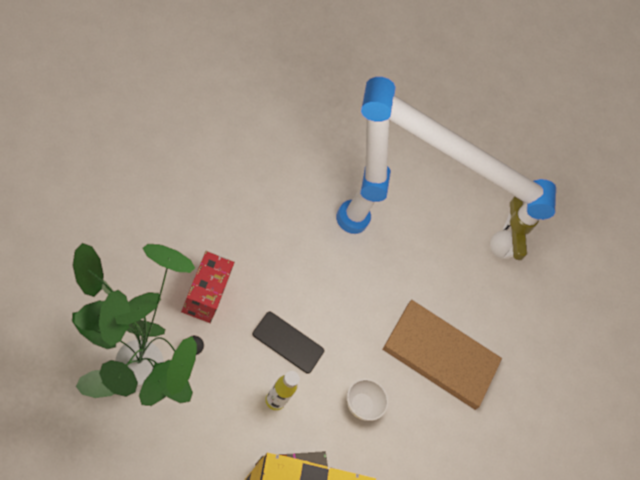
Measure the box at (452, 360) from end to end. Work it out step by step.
Actual size ≈ 25.3 cm
Edge pixels: (396, 323), (489, 384)
Apparent size = sqrt((489 - 396)^2 + (384 - 323)^2) = 111 px
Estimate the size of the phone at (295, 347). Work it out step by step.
Actual size ≈ 15.5 cm
Edge pixels: (259, 322), (317, 362)
Apparent size = sqrt((317 - 259)^2 + (362 - 322)^2) = 70 px
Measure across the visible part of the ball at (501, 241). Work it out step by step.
Actual size ≈ 6.1 cm
Edge pixels: (501, 231), (501, 257)
Apparent size = 257 - 231 = 26 px
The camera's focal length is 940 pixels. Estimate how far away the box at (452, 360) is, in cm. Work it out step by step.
Depth = focal length * actual size / apparent size = 940 * 25.3 / 111 = 214.3 cm
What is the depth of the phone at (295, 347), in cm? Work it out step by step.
Depth = focal length * actual size / apparent size = 940 * 15.5 / 70 = 208.1 cm
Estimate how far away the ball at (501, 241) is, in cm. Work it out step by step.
Depth = focal length * actual size / apparent size = 940 * 6.1 / 26 = 220.5 cm
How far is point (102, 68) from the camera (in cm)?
226.3
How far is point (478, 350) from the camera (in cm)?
215.8
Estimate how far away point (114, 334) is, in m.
1.633
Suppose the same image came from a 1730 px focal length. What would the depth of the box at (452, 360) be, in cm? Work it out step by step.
Depth = focal length * actual size / apparent size = 1730 * 25.3 / 111 = 394.3 cm
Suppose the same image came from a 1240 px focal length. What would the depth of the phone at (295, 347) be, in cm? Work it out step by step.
Depth = focal length * actual size / apparent size = 1240 * 15.5 / 70 = 274.6 cm
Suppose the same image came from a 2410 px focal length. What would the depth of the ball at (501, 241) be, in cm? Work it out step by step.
Depth = focal length * actual size / apparent size = 2410 * 6.1 / 26 = 565.4 cm
